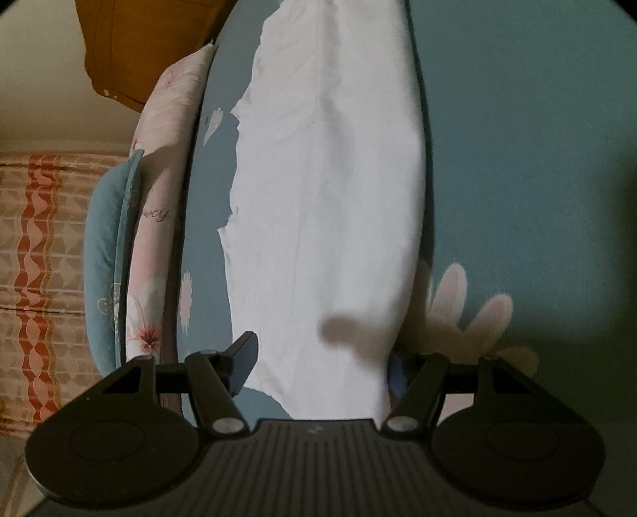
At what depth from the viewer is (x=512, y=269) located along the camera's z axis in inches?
3.79

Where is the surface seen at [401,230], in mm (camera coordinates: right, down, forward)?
(43, -19, 145)

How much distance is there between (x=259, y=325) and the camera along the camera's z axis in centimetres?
27.2

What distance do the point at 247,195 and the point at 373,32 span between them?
8.39 inches

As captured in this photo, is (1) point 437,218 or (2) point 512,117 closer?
(2) point 512,117

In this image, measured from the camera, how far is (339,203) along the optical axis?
7.36 inches

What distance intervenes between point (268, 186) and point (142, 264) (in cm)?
58.8

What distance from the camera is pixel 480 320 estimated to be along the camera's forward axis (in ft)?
0.350

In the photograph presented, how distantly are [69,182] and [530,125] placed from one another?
261.1 cm

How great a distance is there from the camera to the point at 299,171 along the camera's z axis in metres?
0.217

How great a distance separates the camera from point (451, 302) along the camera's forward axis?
0.119 metres

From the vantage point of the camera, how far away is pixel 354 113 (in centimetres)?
17.4

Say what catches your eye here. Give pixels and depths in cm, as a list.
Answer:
- long white cotton garment [330, 191]: 19.2 cm

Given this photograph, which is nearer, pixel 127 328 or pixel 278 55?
pixel 278 55

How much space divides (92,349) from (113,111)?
1.751 meters

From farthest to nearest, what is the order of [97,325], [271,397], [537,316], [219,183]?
[97,325] → [219,183] → [271,397] → [537,316]

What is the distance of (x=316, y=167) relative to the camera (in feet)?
0.648

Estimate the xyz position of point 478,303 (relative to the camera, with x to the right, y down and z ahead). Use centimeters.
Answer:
(6.7, 1.4, 10.8)
